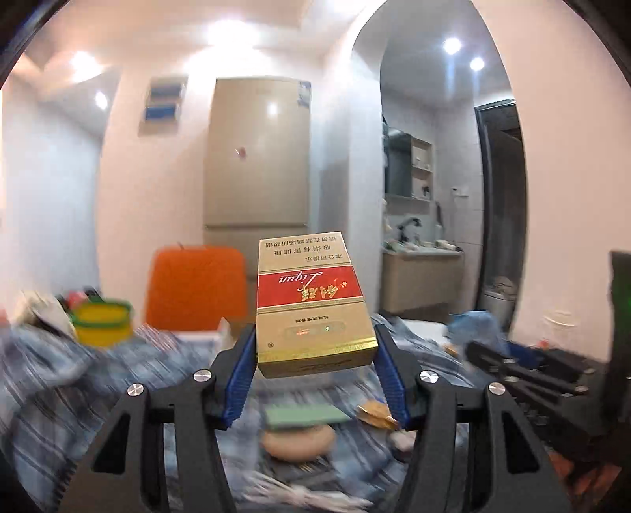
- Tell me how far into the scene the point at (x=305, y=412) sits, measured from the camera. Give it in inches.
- Around 10.6 inches.
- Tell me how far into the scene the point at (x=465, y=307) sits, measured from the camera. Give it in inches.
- Around 73.0 inches.
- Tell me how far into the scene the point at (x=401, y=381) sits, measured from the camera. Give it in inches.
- Around 2.9 inches.
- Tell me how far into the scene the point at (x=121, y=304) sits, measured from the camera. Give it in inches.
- Around 15.0 inches.
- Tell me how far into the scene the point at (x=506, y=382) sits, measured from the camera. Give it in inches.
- Around 4.0 inches.
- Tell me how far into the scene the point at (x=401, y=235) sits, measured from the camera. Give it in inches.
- Around 78.1 inches.
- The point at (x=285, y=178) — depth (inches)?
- Around 44.4 inches.
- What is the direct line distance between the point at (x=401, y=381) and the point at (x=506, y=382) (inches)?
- Around 3.8 inches.
